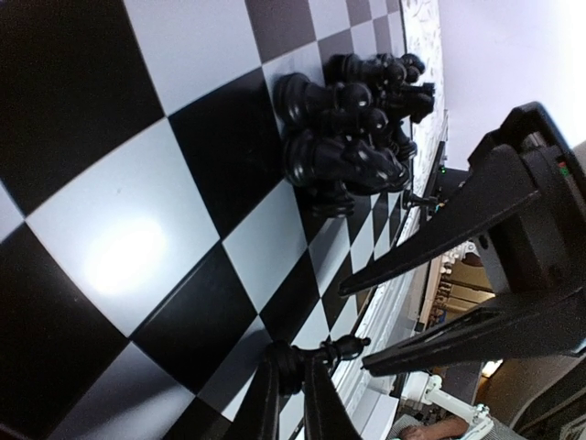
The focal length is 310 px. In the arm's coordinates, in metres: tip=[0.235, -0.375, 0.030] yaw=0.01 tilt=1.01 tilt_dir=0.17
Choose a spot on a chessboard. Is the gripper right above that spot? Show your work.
Chessboard: pixel (163, 252)
Where the gripper would land: (262, 360)
Error right in the picture ≈ -0.029 m
Error up in the picture ≈ 0.053 m
Picture right, in the arm's axes = (cos(yaw), sin(yaw)) = (cos(0.01), sin(0.01)) = (1.000, 0.010)
Picture up, in the arm's axes = (-sin(yaw), cos(yaw)) = (-0.010, 1.000)
Move = error right * picture right + error up * picture up = -0.029 * (1.000, 0.010) + 0.053 * (-0.010, 1.000) = (-0.030, 0.053) m
New position = tip + move = (0.235, -0.375) + (-0.030, 0.053) = (0.205, -0.322) m
Length of the move = sqrt((-0.030)^2 + 0.053^2) = 0.061 m
Lined up (within 0.02 m)? 0.061 >= 0.02, so no
